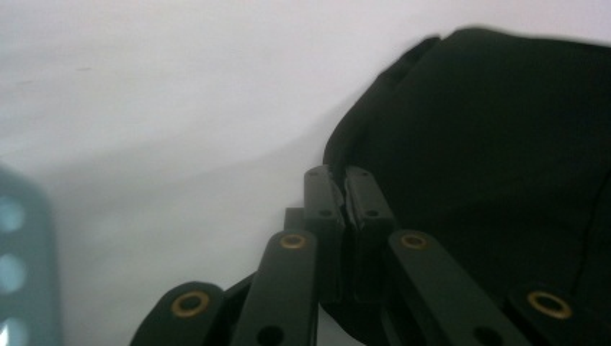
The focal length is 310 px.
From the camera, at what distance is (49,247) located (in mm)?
100

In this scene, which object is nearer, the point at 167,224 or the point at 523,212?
the point at 167,224

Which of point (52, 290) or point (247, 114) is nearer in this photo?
point (52, 290)

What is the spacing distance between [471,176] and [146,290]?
13.5cm

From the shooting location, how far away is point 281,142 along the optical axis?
0.129m

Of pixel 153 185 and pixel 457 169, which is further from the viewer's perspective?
pixel 457 169

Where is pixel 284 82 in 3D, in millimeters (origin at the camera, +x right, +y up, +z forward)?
(-9, 40, 139)

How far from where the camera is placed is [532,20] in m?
0.186

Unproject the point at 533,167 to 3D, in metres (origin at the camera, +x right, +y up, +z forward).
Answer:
(0.110, 0.003, 0.150)

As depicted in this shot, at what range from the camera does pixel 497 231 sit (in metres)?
0.124

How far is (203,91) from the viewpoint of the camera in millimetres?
130

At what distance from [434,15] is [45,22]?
0.185 metres

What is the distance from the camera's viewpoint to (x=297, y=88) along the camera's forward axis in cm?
13.9

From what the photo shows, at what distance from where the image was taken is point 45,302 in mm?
93

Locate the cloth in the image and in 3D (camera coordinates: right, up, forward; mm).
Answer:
(492,144), at (91, 14, 153)

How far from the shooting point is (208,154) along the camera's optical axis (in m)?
0.121

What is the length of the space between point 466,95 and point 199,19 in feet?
0.449

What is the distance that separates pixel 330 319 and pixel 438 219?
0.059 meters
